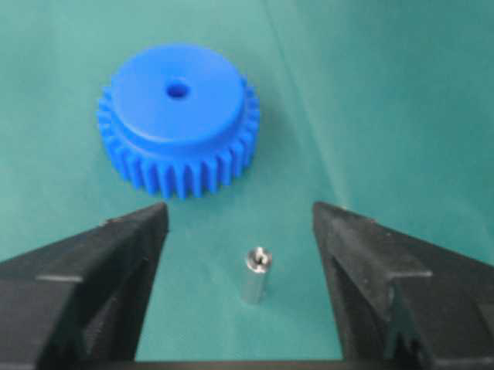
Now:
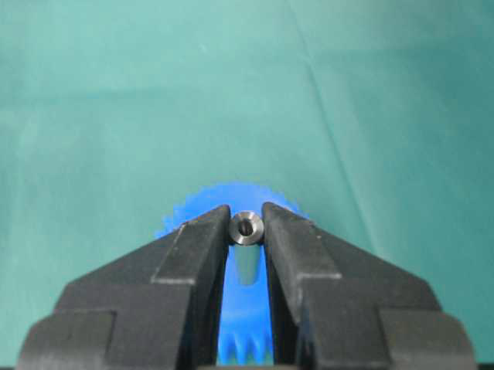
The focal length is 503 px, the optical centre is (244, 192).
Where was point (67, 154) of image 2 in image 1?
[31, 69]
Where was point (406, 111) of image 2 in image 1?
[339, 35]
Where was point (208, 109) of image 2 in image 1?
[162, 32]
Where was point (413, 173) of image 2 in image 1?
[343, 82]
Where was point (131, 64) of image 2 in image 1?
out of view
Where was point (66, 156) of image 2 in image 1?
[30, 70]
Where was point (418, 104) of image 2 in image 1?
[350, 29]
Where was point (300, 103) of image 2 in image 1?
[245, 28]
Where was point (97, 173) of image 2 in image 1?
[58, 82]
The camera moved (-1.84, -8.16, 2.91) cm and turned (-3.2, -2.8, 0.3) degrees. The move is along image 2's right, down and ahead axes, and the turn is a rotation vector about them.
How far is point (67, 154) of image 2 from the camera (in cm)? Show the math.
Match in image 1: (31, 69)
Lens distortion: small
Without the rotation = (31, 69) rotated by (3.2, 2.8, -0.3) degrees = (56, 43)
Shift in y = 43 - 154 = -111 px
Pixels from centre = 43 - 192 = -149 px
Depth = (focal length · move down - pixels from centre · move ahead) / shift = (503 · (-8.16) - (-149) · 2.91) / (-111) = (-4104.48 - (-433.59)) / (-111) = -3670.89 / (-111) = 33.1 cm
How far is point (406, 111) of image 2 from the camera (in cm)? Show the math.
Match in image 1: (339, 35)
Lens distortion: small
Without the rotation = (339, 35) rotated by (3.2, 2.8, -0.3) degrees = (366, 1)
Shift in y = 1 - 111 = -110 px
Pixels from centre = 1 - 192 = -191 px
Depth = (focal length · move down - pixels from centre · move ahead) / shift = (503 · (-8.16) - (-191) · 2.91) / (-110) = (-4104.48 - (-555.81)) / (-110) = -3548.67 / (-110) = 32.3 cm
